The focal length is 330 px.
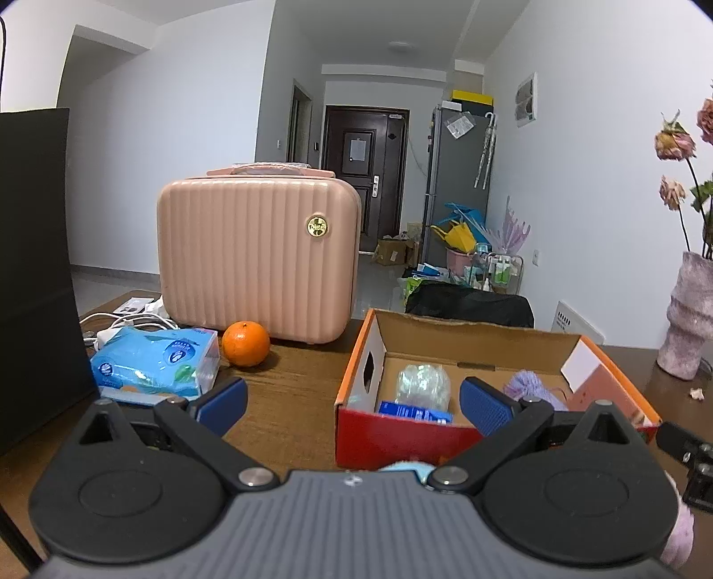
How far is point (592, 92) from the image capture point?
98.9 centimetres

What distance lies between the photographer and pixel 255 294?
453 mm

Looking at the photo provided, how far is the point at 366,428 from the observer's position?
9.75 inches

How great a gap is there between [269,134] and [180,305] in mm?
2655

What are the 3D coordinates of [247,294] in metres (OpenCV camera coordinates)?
(-0.150, -0.005, 0.455)

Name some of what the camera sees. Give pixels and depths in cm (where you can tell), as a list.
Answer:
- small blue packet (415,411)
- pink suitcase (259,258): 43.6 cm
- blue tissue pack (154,365): 30.1 cm

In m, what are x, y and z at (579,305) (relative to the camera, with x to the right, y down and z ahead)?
(0.973, 0.031, 1.212)

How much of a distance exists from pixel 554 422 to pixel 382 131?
4.835 m

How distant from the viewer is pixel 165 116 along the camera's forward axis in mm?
2354

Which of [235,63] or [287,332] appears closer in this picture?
[287,332]

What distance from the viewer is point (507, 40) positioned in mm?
1986

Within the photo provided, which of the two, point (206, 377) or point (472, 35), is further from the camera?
point (472, 35)

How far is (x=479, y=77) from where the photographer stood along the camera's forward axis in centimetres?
289.0

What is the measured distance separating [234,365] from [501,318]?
1040 mm

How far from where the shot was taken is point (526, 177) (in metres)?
1.869

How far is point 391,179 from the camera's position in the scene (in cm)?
448.4

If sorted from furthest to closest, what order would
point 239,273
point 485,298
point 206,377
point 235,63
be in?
point 235,63, point 485,298, point 239,273, point 206,377

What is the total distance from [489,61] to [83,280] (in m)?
4.995
